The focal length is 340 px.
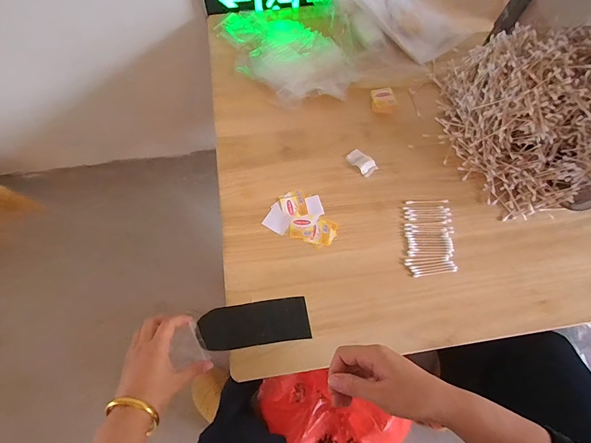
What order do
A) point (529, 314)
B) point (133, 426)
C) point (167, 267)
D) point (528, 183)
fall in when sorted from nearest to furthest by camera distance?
point (133, 426), point (529, 314), point (528, 183), point (167, 267)

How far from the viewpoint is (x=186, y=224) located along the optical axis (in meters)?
1.095

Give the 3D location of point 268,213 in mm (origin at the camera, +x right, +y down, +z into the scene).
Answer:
(-47, -13, 581)

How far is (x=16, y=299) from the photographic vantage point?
1052 mm

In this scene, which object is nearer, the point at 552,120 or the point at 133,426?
the point at 133,426

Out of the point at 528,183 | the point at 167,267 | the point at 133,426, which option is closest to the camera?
the point at 133,426

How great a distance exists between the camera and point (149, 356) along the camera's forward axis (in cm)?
43.9

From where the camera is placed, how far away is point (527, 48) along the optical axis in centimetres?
58.6

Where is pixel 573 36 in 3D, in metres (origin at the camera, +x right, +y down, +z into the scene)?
(0.516, -0.345, 0.626)

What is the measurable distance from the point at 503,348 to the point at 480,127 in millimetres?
383

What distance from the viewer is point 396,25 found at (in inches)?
28.55

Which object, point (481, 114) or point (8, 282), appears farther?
point (8, 282)

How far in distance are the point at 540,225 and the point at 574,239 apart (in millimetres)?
56

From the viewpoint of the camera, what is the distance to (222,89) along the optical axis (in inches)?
26.78

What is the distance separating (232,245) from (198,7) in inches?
23.22

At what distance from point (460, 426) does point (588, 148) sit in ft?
1.641

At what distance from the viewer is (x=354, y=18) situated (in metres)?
0.729

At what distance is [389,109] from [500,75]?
7.52 inches

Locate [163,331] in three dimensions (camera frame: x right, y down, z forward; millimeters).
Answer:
(-182, 151, 463)

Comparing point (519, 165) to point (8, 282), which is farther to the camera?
point (8, 282)

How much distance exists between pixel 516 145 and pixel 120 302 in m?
1.111

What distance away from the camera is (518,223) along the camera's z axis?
57.4 cm

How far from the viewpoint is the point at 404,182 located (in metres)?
0.627
